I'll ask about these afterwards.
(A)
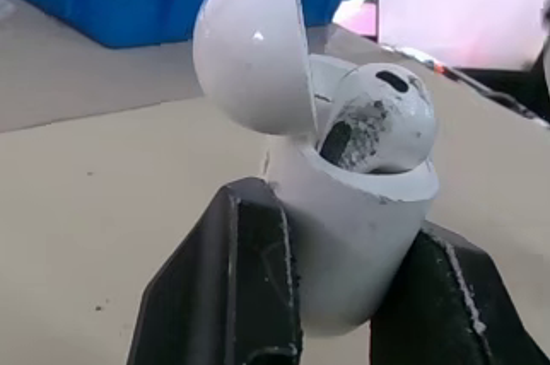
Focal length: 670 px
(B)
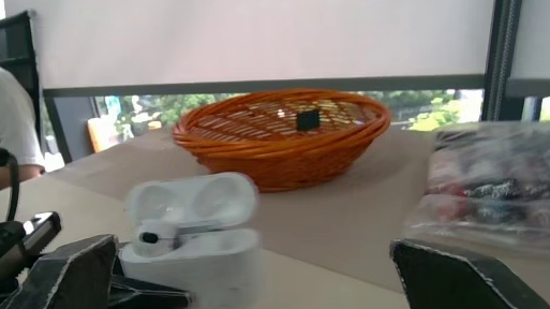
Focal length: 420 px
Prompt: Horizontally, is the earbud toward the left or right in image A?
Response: Right

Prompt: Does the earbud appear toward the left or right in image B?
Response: Left

